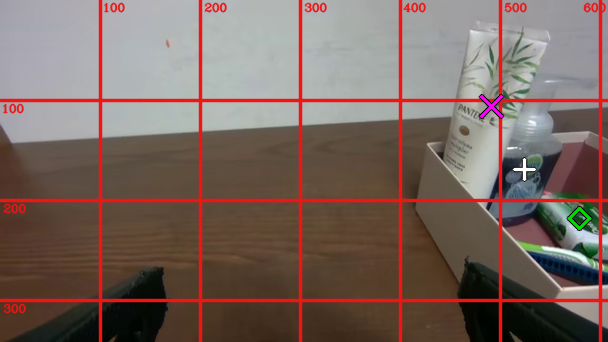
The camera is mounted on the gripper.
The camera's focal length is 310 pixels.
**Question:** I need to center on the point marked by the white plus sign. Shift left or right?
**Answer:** right

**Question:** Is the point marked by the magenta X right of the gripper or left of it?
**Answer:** right

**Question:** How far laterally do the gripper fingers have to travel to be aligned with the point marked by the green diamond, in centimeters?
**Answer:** right 27.5 centimeters

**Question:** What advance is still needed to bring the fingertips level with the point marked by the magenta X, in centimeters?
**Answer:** 17.6 centimeters

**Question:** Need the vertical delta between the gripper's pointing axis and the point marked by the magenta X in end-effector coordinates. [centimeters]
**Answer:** up 1.0 centimeters

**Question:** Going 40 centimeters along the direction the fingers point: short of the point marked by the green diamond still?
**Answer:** no

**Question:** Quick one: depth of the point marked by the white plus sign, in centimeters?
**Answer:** 30.2 centimeters

